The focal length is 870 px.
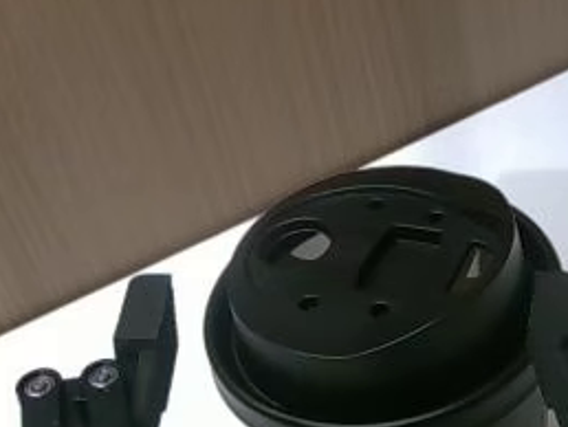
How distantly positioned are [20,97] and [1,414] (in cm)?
12.7

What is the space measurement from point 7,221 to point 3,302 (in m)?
0.040

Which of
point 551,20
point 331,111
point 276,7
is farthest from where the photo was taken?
point 551,20

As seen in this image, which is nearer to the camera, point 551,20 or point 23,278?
point 23,278

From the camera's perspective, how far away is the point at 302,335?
192 mm

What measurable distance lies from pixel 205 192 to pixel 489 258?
0.232m

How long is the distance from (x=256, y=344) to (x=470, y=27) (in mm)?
284

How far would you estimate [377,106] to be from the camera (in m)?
0.430

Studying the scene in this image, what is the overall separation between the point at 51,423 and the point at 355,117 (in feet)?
0.958

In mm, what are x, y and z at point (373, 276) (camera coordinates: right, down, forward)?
(21, 14, 204)

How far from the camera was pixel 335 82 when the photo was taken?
0.413 m

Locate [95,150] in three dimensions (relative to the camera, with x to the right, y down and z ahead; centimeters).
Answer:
(-8.1, -2.8, 38.0)

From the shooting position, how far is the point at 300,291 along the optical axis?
204 millimetres

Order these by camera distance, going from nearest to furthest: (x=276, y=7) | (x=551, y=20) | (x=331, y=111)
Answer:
(x=276, y=7) → (x=331, y=111) → (x=551, y=20)

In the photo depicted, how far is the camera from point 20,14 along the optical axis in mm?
339

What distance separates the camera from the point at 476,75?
1.468 feet

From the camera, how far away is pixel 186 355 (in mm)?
362

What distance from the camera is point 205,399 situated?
0.341 m

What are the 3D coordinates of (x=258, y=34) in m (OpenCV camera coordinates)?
(-0.011, -0.081, 0.385)

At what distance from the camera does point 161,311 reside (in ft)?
0.574

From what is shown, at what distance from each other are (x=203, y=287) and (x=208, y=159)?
5.9 cm

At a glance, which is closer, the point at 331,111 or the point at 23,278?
the point at 23,278
